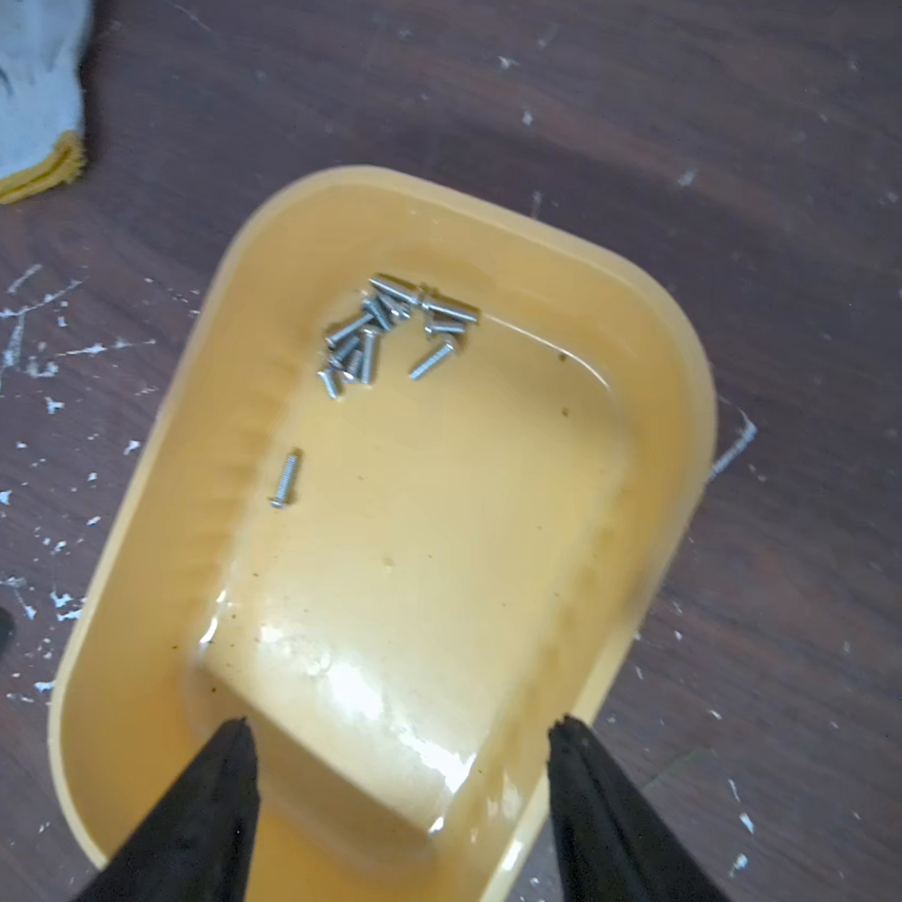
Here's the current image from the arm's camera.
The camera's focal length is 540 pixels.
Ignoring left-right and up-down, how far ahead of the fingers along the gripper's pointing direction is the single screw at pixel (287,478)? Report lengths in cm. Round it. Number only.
15

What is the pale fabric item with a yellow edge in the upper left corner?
A work glove

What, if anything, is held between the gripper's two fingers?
The gripper isn't holding anything between its fingers.

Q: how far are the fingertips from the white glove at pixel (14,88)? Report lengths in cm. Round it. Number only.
36

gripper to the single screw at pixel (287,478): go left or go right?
left

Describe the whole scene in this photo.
A yellow plastic tray sits on a worn, dark brown wood-look surface with pale scratches and chips. Small silver screws are clustered near one end of the tray, with one lying apart from the rest. Two dark gripper fingers reach in from the bottom, and part of a white glove with a yellow cuff shows in the upper left corner.

